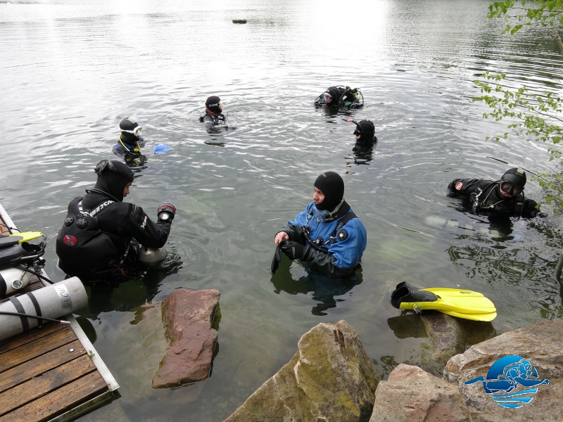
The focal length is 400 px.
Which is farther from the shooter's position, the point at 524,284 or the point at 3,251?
the point at 524,284

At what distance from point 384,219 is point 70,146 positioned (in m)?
7.90

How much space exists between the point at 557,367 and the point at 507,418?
0.72 metres

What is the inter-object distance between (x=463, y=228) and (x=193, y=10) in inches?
2220

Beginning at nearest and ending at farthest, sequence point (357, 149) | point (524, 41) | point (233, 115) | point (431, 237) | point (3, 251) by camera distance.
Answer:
1. point (3, 251)
2. point (431, 237)
3. point (357, 149)
4. point (233, 115)
5. point (524, 41)

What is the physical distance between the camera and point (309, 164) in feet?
29.2

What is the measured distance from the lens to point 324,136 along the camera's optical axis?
10.5 meters

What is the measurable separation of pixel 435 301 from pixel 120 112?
11.1m

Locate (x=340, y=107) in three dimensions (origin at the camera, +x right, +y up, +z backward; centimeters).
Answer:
(187, 328, -1263)

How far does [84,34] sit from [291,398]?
35019 millimetres

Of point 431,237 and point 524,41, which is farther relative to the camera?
point 524,41

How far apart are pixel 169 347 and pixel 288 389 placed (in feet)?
4.79

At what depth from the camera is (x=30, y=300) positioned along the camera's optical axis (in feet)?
13.5

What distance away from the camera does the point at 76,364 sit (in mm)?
3822

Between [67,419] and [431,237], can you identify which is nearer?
[67,419]

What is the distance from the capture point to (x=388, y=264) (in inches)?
232

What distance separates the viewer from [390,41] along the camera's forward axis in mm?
27625

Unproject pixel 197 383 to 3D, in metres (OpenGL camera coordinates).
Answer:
(-0.82, -1.68, -3.85)

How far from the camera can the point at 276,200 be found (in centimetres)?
755

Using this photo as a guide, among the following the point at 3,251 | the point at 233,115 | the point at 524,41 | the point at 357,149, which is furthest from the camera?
the point at 524,41

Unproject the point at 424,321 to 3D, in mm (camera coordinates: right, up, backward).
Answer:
(1685, -1304, -4672)

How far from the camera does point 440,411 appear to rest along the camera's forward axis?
2.79 metres

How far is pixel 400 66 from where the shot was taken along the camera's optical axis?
1923cm
